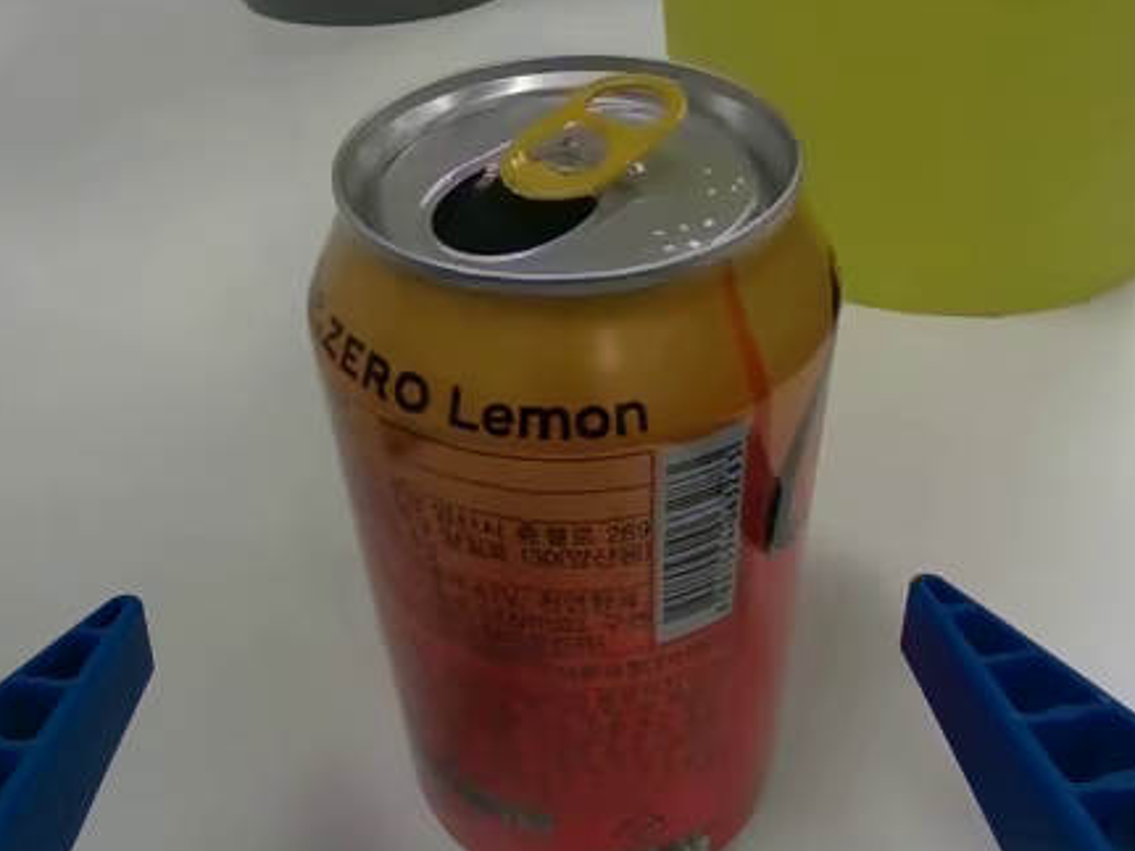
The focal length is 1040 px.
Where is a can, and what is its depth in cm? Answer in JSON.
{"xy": [575, 388], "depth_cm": 10.5}
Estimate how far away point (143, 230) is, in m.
0.36
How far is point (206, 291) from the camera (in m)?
0.33
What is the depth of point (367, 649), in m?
0.22
